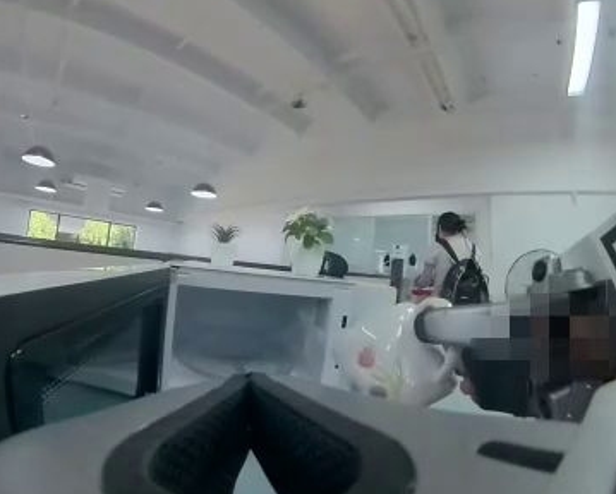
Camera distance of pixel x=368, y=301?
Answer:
Close to 501 millimetres.
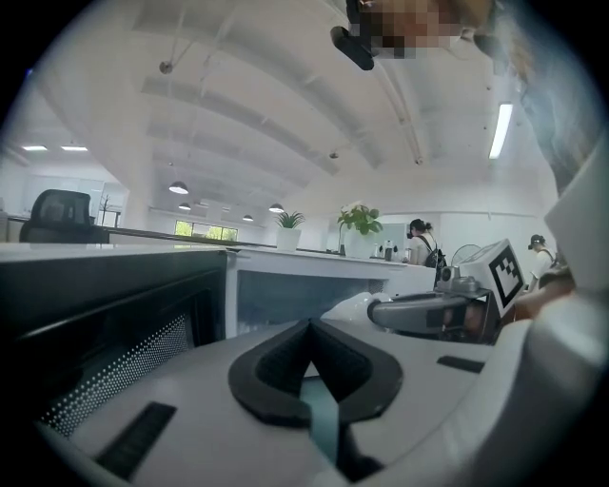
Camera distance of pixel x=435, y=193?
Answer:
Close to 2515 millimetres.
